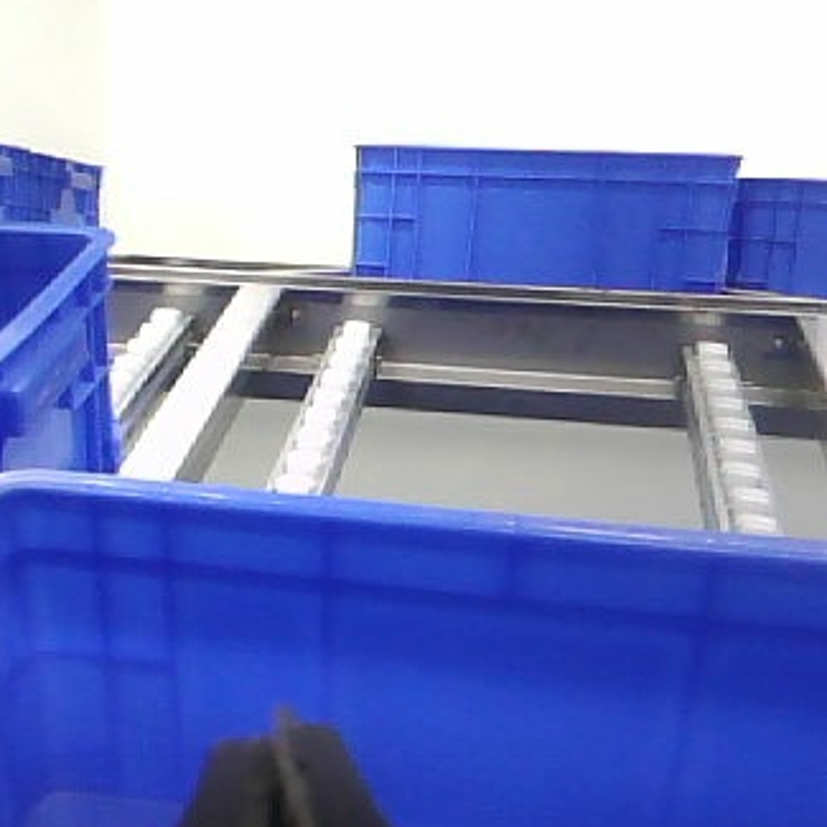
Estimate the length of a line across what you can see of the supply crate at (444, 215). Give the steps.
True size ≈ 41.4 cm
Opposite edges: (358, 208), (729, 224)
Size in pixels = √((729 − 358)² + (224 − 208)²) = 371 px
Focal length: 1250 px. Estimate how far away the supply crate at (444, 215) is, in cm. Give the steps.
Depth = focal length × true size ÷ size in pixels = 1250 × 41.4 ÷ 371 = 139.5 cm
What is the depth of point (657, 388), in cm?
108.9
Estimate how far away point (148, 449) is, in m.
0.851
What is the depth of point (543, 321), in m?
1.107
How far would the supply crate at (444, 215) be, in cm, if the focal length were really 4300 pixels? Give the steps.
Depth = focal length × true size ÷ size in pixels = 4300 × 41.4 ÷ 371 = 479.8 cm
